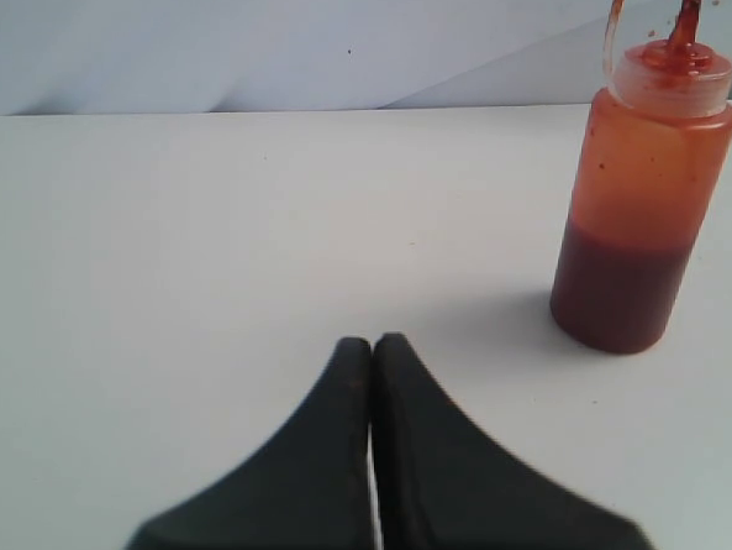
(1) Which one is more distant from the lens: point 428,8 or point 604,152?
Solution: point 428,8
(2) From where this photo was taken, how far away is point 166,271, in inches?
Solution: ~17.6 inches
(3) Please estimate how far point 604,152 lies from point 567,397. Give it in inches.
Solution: ~5.4 inches
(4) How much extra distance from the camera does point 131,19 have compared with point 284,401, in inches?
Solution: ~10.5 inches
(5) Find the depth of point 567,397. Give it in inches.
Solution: ~13.8 inches
